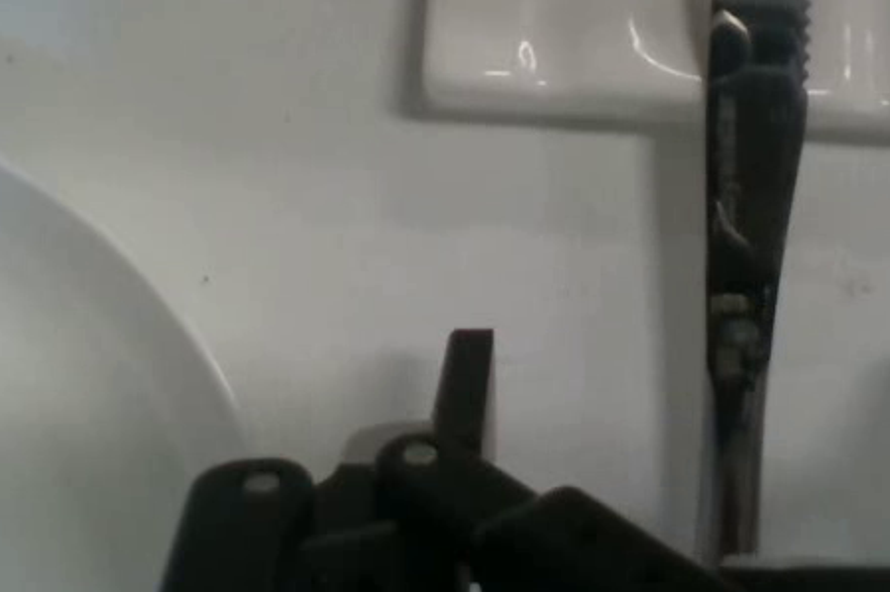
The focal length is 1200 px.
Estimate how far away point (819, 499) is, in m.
0.227
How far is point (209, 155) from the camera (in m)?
0.226
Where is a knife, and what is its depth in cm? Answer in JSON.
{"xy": [756, 90], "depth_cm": 21.1}
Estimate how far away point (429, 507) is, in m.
0.121
